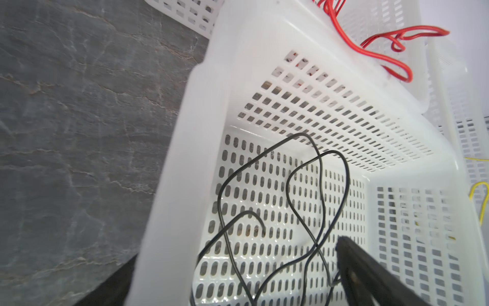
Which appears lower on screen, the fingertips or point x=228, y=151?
the fingertips
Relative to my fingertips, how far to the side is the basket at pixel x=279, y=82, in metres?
right 0.024 metres
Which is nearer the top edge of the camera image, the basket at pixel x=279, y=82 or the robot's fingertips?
the basket at pixel x=279, y=82
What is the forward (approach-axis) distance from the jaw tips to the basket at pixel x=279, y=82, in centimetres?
6.7 centimetres
